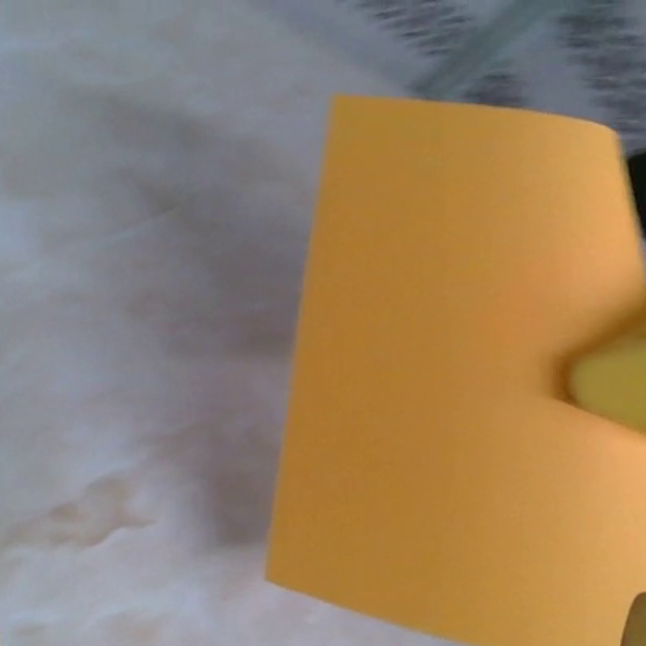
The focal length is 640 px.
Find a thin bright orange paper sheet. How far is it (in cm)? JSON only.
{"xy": [458, 505], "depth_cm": 22.1}
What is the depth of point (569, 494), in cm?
22.0
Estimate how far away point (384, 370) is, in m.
0.227
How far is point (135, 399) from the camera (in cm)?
30.8
